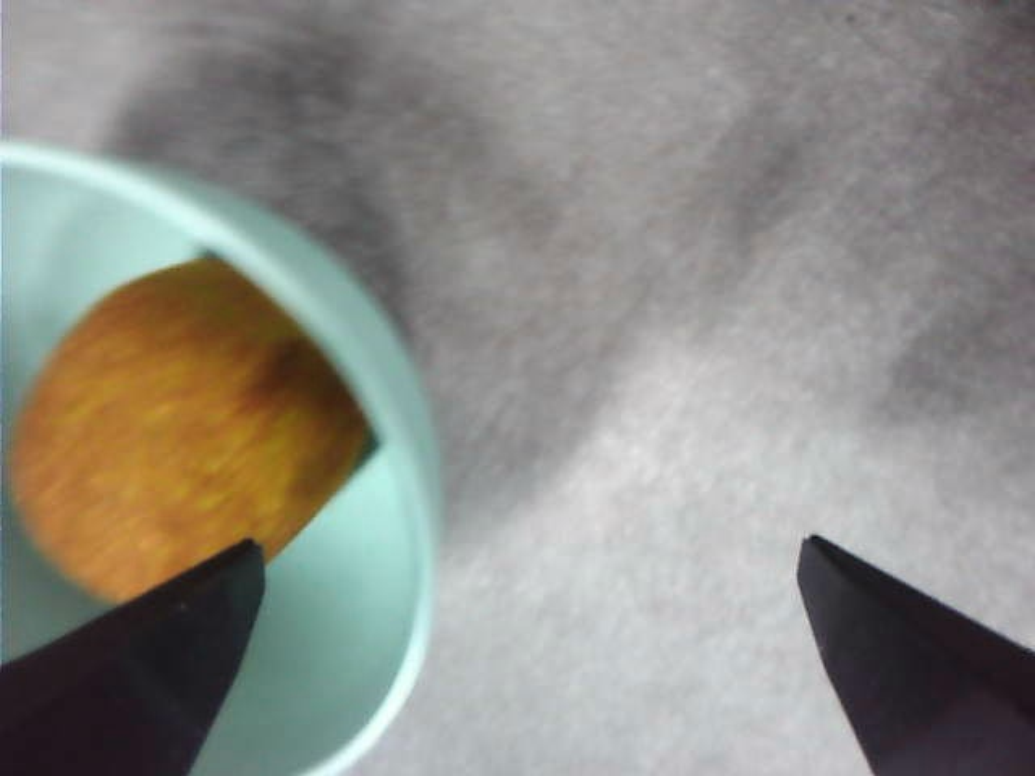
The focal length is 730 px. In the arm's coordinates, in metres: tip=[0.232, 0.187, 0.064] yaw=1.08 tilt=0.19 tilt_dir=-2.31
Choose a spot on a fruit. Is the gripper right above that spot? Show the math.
Fruit: pixel (180, 427)
Where the gripper would land: (568, 459)
Gap right in the picture ≈ -0.060 m
Gap up in the picture ≈ 0.020 m
Picture right, in the arm's axes = (cos(yaw), sin(yaw)) = (cos(1.08), sin(1.08)) = (0.471, 0.882)
Picture up, in the arm's axes = (-sin(yaw), cos(yaw)) = (-0.882, 0.471)
Move = gap right × picture right + gap up × picture up = -0.060 × (0.471, 0.882) + 0.020 × (-0.882, 0.471) = (-0.046, -0.044) m
New position = tip + move = (0.232, 0.187) + (-0.046, -0.044) = (0.186, 0.143) m
Distance to move = √((-0.046)² + (-0.044)²) = 0.064 m
Lined up (within 0.02 m)? 0.064 ≥ 0.02, so no
